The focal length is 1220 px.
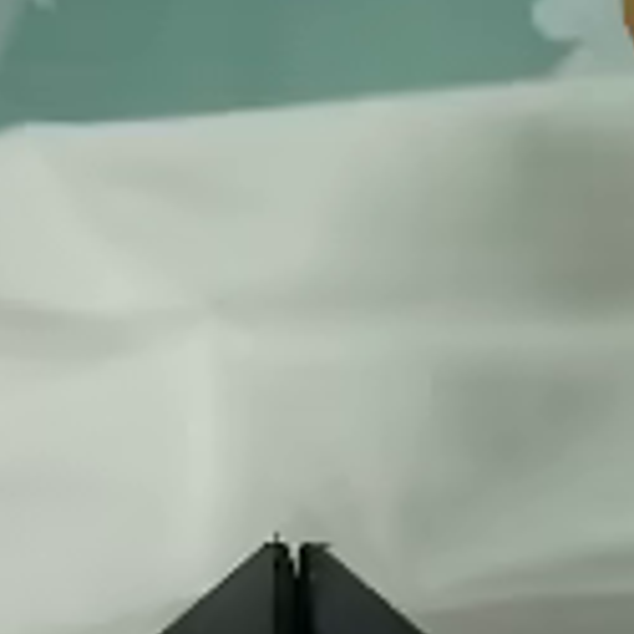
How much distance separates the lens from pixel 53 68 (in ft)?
0.750

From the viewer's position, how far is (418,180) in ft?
0.704

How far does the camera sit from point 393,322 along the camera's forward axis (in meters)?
0.216

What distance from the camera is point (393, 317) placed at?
8.49 inches

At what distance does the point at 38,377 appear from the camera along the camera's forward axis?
227 millimetres

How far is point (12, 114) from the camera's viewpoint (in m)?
0.225

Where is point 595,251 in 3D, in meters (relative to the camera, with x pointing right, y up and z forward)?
(0.047, 0.011, 0.209)

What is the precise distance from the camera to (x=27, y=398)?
0.743 feet

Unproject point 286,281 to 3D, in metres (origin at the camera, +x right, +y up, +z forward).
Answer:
(-0.005, 0.006, 0.217)

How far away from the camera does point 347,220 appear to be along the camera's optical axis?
216 mm

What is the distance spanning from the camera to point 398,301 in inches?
8.48
